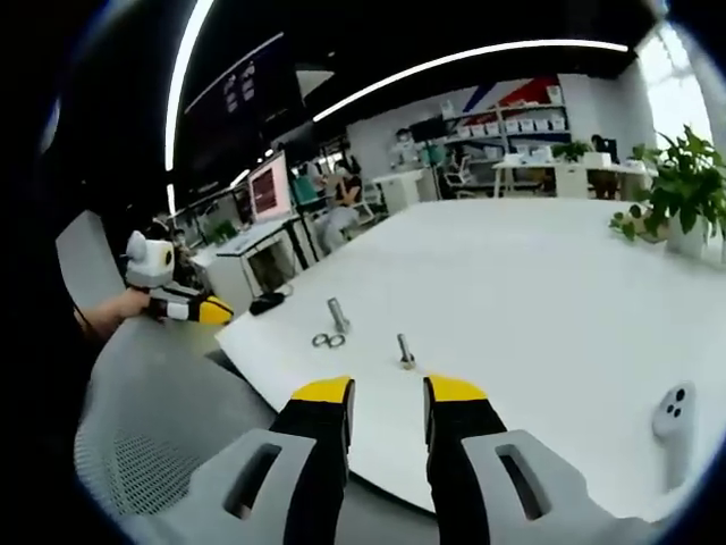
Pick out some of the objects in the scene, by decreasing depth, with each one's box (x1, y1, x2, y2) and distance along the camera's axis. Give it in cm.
- white office chair: [445, 156, 480, 199], 444.7 cm
- white office chair: [362, 183, 382, 206], 397.2 cm
- white desk: [370, 169, 438, 216], 362.4 cm
- computer monitor: [408, 116, 448, 142], 360.9 cm
- white desk: [192, 216, 316, 315], 180.7 cm
- computer monitor: [250, 152, 292, 221], 84.4 cm
- metal bolt: [328, 297, 351, 335], 43.4 cm
- metal ring: [328, 334, 346, 349], 41.9 cm
- metal bolt: [397, 334, 415, 370], 31.6 cm

